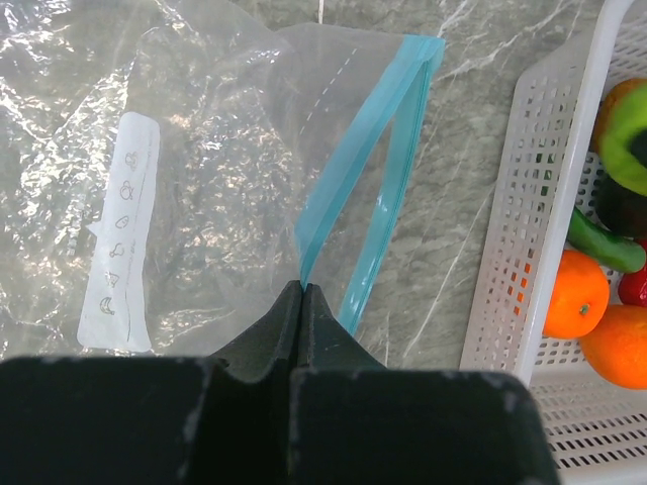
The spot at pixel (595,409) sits 14.7 inches from the camera.
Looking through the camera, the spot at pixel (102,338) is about 10.8 inches away.
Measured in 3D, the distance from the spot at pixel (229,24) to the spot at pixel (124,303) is 7.8 inches.
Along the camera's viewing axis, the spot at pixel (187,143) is 10.2 inches out.
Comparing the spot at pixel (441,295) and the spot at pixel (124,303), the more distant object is the spot at pixel (441,295).
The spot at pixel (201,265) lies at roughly 11.0 inches from the camera.
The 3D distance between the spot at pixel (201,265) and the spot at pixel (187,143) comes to 3.3 inches.
